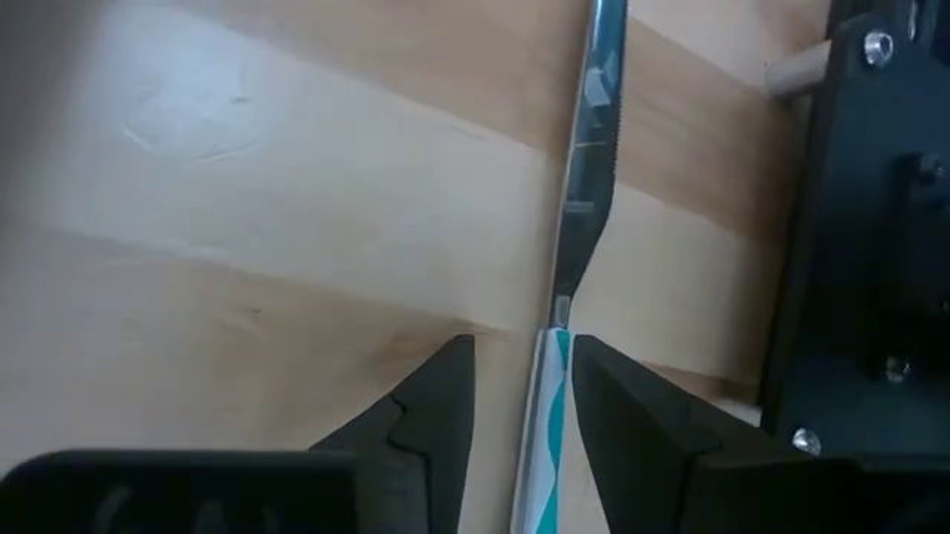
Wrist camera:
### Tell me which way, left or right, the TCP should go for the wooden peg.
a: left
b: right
b

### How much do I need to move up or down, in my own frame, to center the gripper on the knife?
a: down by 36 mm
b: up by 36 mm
b

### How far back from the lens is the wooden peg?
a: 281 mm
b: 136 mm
b

